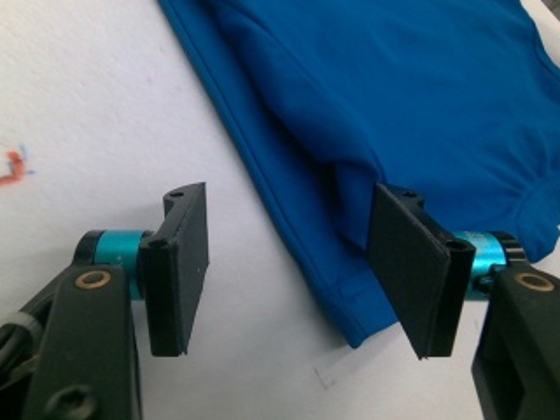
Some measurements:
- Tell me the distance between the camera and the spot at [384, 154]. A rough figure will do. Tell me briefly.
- 172 mm from the camera.
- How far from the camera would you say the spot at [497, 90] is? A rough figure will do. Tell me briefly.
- 265 mm from the camera.
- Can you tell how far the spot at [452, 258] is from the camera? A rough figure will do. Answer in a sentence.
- It's 75 mm away.
